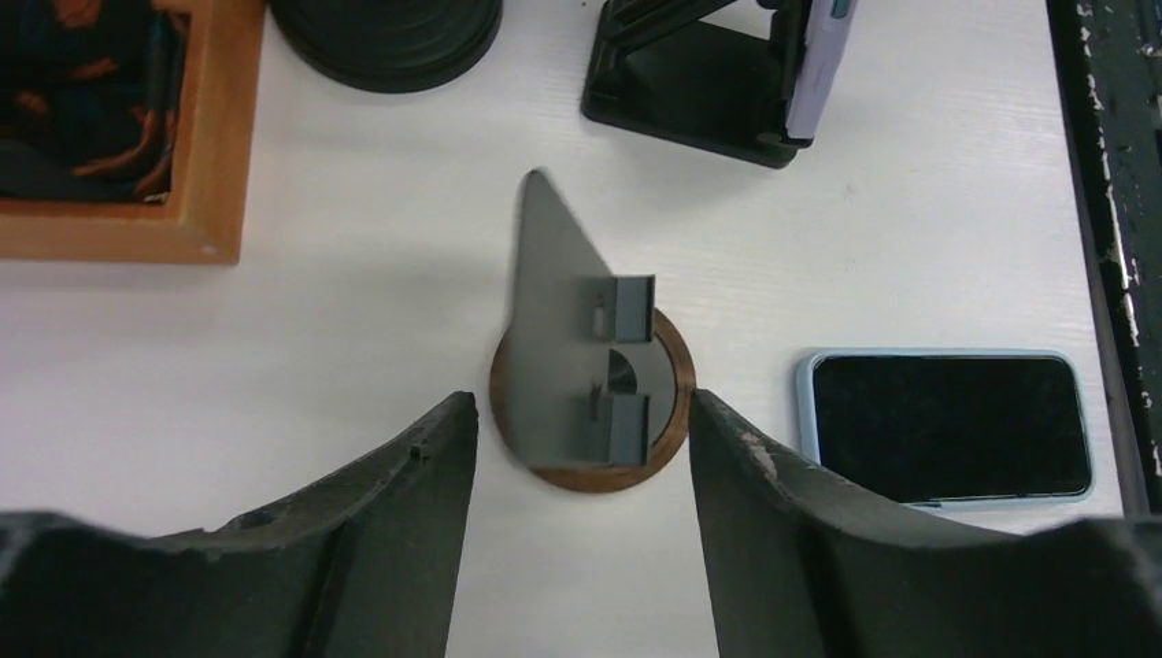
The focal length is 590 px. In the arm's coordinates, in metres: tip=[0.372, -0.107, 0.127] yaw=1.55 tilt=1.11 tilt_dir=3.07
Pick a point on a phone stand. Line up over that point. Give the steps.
Phone stand: at (591, 380)
Going straight down, the gripper lands at: (579, 408)
Offset right in the image ≈ 0.005 m
Offset up in the image ≈ 0.010 m
Image right, in the arm's axes = (cos(yaw), sin(yaw)) = (cos(1.55), sin(1.55)) = (0.021, 1.000)
Image up, in the arm's axes = (-sin(yaw), cos(yaw)) = (-1.000, 0.021)
Move = offset right × image right + offset up × image up = 0.005 × (0.021, 1.000) + 0.010 × (-1.000, 0.021) = (-0.010, 0.005) m
New position = tip + move = (0.372, -0.107) + (-0.010, 0.005) = (0.362, -0.102) m
Length of the move = √((-0.010)² + 0.005²) = 0.011 m
Lined up to begin with (within 0.02 m)? 0.011 < 0.02, so yes
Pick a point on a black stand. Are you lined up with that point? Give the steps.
Black stand: at (688, 81)
Going straight down, the gripper lands at: (579, 408)
Offset right in the image ≈ 0.065 m
Offset up in the image ≈ 0.176 m
Image right, in the arm's axes = (cos(yaw), sin(yaw)) = (cos(1.55), sin(1.55)) = (0.021, 1.000)
Image up, in the arm's axes = (-sin(yaw), cos(yaw)) = (-1.000, 0.021)
Move = offset right × image right + offset up × image up = 0.065 × (0.021, 1.000) + 0.176 × (-1.000, 0.021) = (-0.175, 0.069) m
New position = tip + move = (0.372, -0.107) + (-0.175, 0.069) = (0.197, -0.038) m
Length of the move = √((-0.175)² + 0.069²) = 0.188 m
Lined up (within 0.02 m)? 0.188 ≥ 0.02, so no
